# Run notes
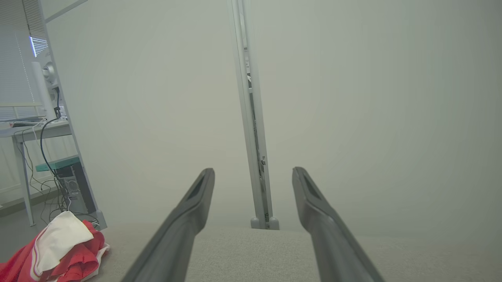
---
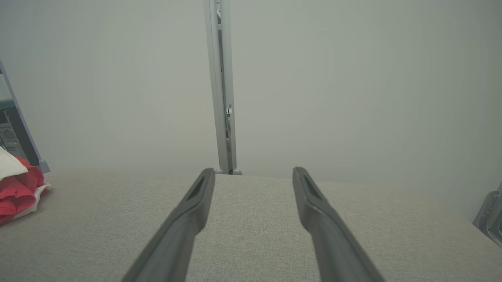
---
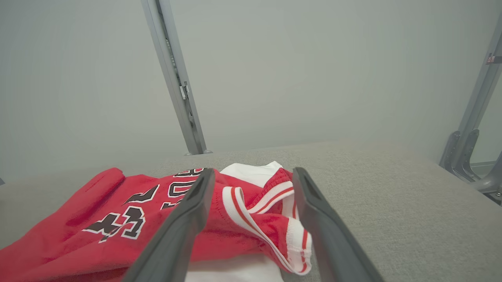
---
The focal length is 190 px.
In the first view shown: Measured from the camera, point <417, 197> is 60.0 centimetres away.
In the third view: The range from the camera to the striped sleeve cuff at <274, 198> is 21.1 centimetres.
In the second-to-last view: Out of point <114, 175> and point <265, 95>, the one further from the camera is point <265, 95>.
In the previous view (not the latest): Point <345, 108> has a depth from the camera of 63.2 centimetres.
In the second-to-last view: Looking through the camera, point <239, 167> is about 80.0 centimetres away.
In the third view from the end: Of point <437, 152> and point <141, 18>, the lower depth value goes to point <437, 152>.
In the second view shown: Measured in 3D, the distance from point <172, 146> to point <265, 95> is 43.2 centimetres.
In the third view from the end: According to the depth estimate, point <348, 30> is 55.7 centimetres from the camera.
